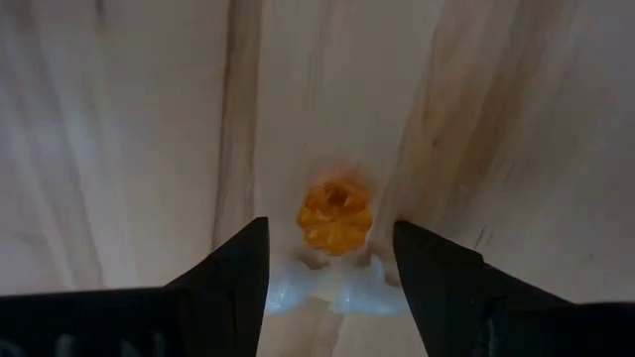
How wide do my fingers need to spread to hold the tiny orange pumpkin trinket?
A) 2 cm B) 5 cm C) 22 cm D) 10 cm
A) 2 cm
